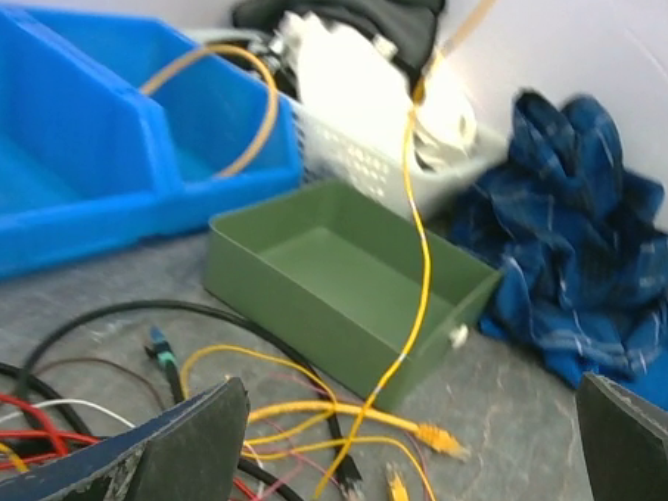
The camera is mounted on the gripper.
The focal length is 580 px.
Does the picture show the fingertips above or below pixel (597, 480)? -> above
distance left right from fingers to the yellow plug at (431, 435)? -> 1.1 cm to the right
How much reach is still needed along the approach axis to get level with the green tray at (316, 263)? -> 31.5 cm
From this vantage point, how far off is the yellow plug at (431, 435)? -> 41.5 cm
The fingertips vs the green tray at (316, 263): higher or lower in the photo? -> lower
